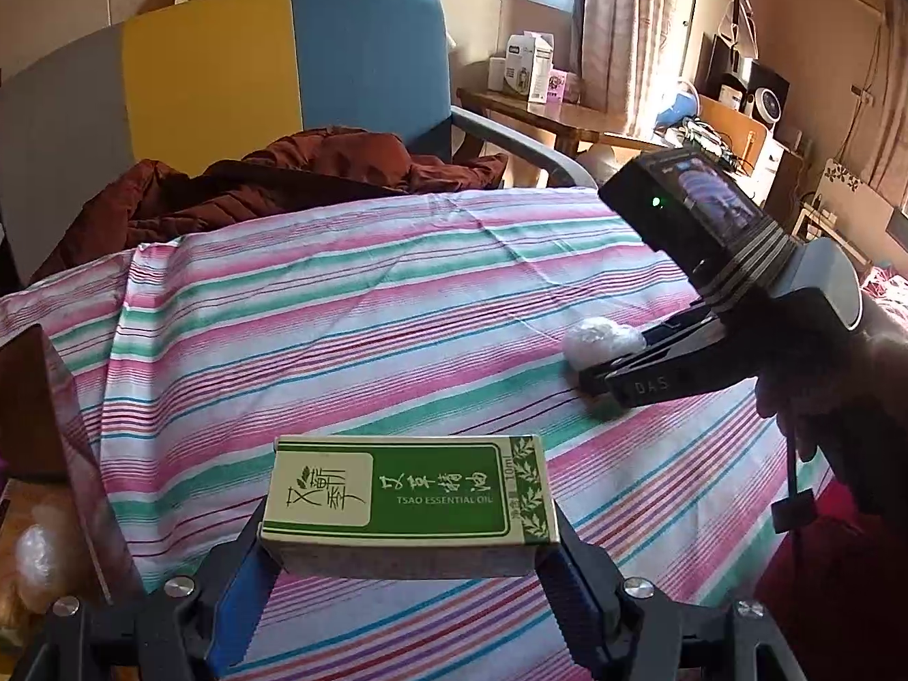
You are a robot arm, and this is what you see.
Would you say the green essential-oil box is wider than 2 cm?
Yes
What's the depth to the striped cloth?
31.6 cm
I'm wondering how far the brown jacket at (279, 175) is from the green essential-oil box at (408, 504).
51.4 cm
How far would I have to move to get from the chair at (211, 63) to the striped cloth at (348, 295) in a straight line?
77.2 cm
